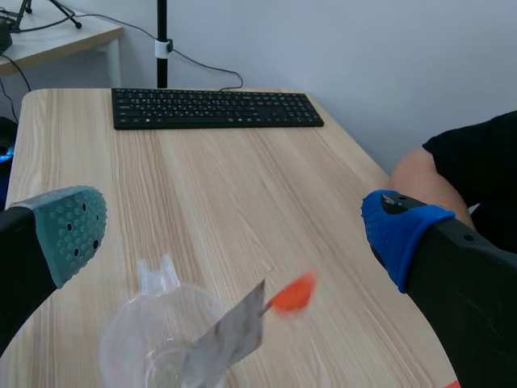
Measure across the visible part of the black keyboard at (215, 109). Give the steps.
True size ≈ 41.1 cm
Edge pixels: (113, 109), (314, 109)
Size in pixels = 314 − 113 = 201 px
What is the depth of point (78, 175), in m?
0.439
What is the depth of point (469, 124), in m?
0.681
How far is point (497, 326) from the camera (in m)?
0.063
